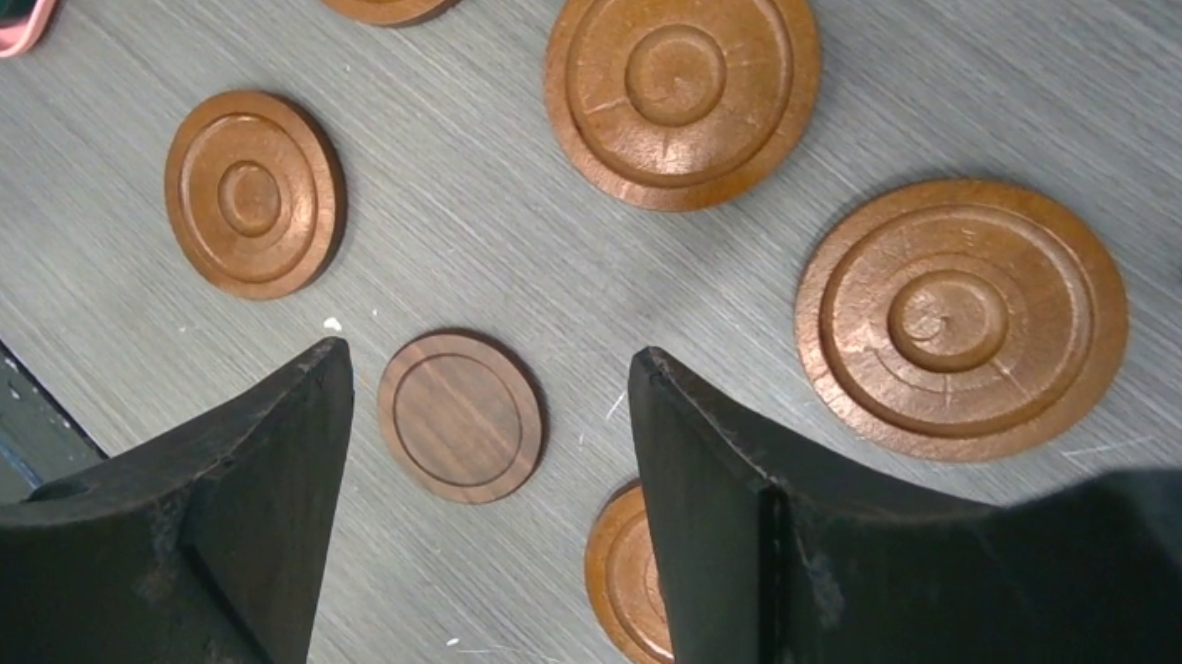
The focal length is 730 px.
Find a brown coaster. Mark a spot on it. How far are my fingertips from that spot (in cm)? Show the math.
Where the fingertips would meet: at (488, 359), depth ≈ 14.9 cm
Brown coaster: at (963, 303), depth ≈ 27.2 cm
Forward = object depth - fingertip depth = 27.2 - 14.9 = 12.3 cm
Right of the fingertips ≈ 17.7 cm
Down from the fingertips ≈ -0.6 cm
Total distance = sqrt(forward^2 + right^2 + down^2) = sqrt(12.3^2 + 17.7^2 + (-0.6)^2) = 21.6 cm
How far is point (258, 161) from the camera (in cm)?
37.2
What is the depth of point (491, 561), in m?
0.38
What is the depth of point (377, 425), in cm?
38.6
